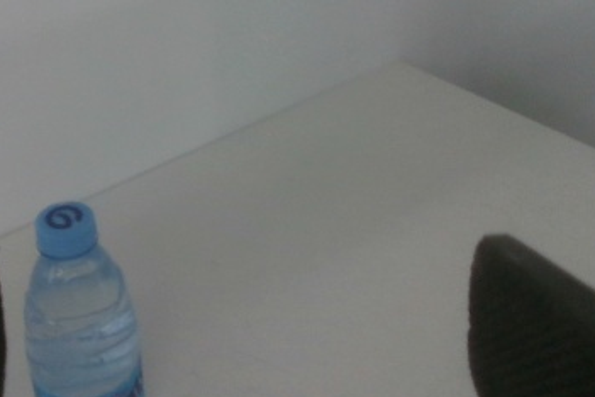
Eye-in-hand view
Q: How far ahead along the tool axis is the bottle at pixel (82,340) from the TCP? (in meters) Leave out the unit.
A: 0.236
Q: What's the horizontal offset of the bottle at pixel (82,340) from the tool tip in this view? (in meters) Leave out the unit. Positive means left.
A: 0.073
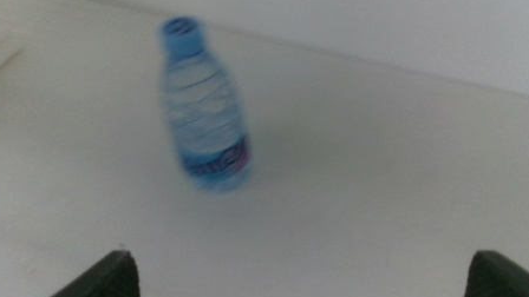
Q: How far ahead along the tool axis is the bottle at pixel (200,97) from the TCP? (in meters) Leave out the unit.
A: 0.298
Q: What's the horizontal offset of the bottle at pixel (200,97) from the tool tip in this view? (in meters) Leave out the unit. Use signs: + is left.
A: 0.064
